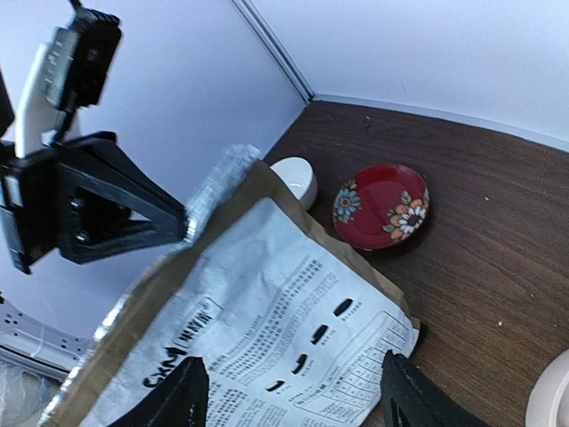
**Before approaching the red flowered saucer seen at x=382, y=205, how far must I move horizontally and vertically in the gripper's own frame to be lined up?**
14.4 cm right, 8.8 cm down.

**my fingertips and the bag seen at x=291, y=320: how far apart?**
11.4 cm.

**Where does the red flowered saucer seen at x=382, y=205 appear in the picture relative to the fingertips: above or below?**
Above.

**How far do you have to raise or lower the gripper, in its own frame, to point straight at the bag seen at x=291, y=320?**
6.5 cm down.

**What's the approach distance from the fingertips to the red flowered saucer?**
36.2 cm.

